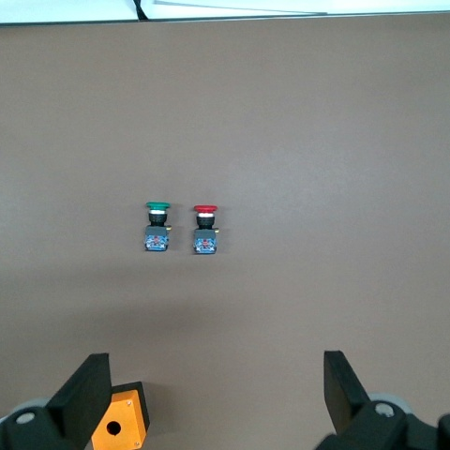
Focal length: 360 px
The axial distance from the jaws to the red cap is 43.1 centimetres.
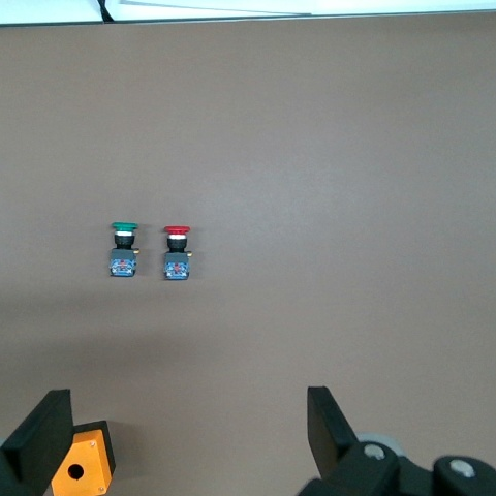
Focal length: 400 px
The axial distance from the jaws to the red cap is 43.1 centimetres.
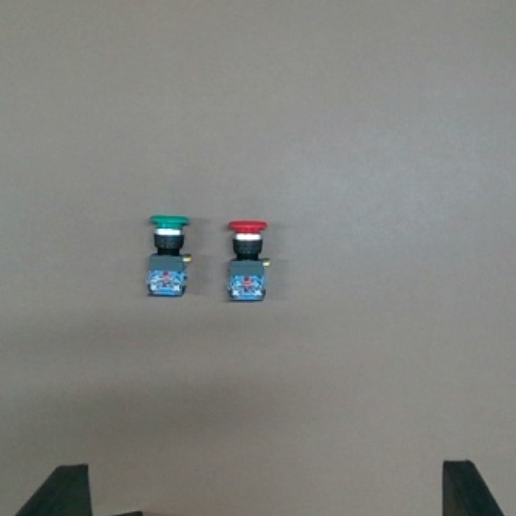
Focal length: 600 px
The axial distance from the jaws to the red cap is 43.1 centimetres.
